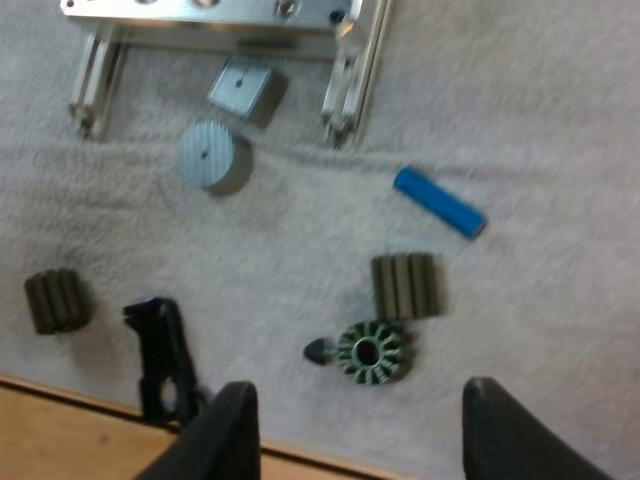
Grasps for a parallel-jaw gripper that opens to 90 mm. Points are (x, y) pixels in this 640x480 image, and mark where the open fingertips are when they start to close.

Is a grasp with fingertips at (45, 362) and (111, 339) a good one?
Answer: No

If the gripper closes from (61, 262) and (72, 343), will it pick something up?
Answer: Yes

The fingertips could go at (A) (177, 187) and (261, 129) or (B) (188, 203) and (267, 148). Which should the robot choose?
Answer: B

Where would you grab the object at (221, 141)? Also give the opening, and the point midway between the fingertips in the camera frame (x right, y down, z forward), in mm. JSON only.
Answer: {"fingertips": [[177, 179], [264, 148]], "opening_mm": 76, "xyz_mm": [-82, -65, 464]}

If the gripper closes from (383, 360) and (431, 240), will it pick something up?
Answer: No

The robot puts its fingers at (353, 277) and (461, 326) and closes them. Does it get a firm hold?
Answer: Yes

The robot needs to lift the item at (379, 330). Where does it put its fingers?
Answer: [[361, 304], [450, 338]]

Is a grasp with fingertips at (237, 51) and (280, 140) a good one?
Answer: No

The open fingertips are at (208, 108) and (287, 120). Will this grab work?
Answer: Yes

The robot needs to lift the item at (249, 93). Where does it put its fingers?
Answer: [[206, 98], [289, 125]]

